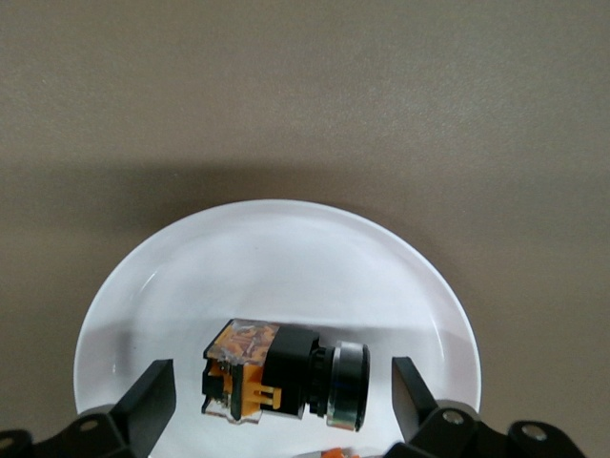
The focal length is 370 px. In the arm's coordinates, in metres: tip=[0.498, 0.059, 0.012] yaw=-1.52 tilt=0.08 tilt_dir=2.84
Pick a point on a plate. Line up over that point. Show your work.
Plate: pixel (315, 266)
Going straight down, the gripper lands at: (282, 364)
Offset right in the image ≈ 0.014 m
Offset up in the image ≈ 0.040 m
Image right, in the arm's axes = (cos(yaw), sin(yaw)) = (cos(-1.52), sin(-1.52)) = (0.051, -0.999)
Image up, in the arm's axes = (-sin(yaw), cos(yaw)) = (0.999, 0.051)
Move = offset right × image right + offset up × image up = 0.014 × (0.051, -0.999) + 0.040 × (0.999, 0.051) = (0.041, -0.012) m
Goal = tip + move = (0.498, 0.059) + (0.041, -0.012) = (0.539, 0.047) m
Length of the move = √(0.041² + (-0.012)²) = 0.043 m
Already lined up (within 0.02 m)? 0.043 ≥ 0.02, so no
